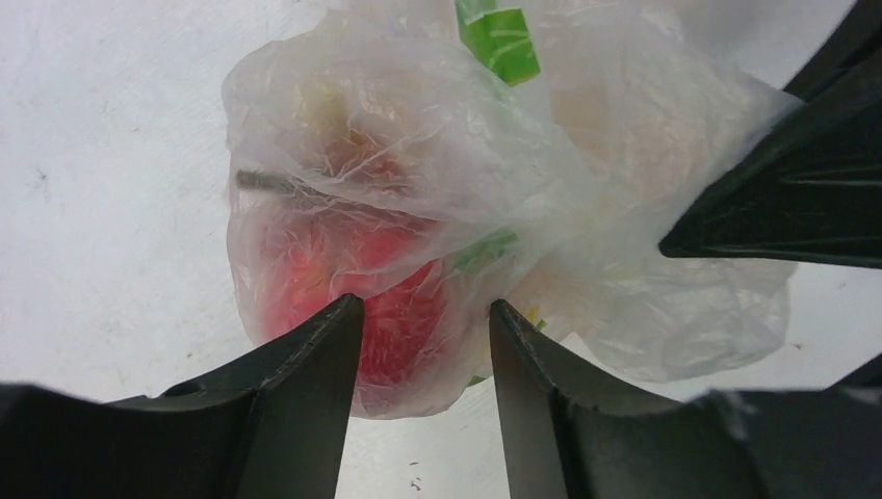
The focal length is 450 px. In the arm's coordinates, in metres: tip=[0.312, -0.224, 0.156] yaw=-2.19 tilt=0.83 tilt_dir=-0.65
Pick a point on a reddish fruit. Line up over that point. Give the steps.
Reddish fruit: at (386, 282)
Where the gripper would land: (423, 300)
Gap right in the picture: about -0.013 m
Gap up in the picture: about 0.007 m
Picture right, in the arm's axes = (cos(yaw), sin(yaw)) = (cos(-2.19), sin(-2.19)) = (-0.580, -0.814)
Picture up, in the arm's axes = (-sin(yaw), cos(yaw)) = (0.814, -0.580)
Move = gap right * picture right + gap up * picture up = -0.013 * (-0.580, -0.814) + 0.007 * (0.814, -0.580) = (0.013, 0.007) m
Target = tip + move = (0.312, -0.224) + (0.013, 0.007) = (0.325, -0.217) m
Length of the move = sqrt(0.013^2 + 0.007^2) = 0.015 m
Already lined up (within 0.02 m)? 0.015 < 0.02, so yes
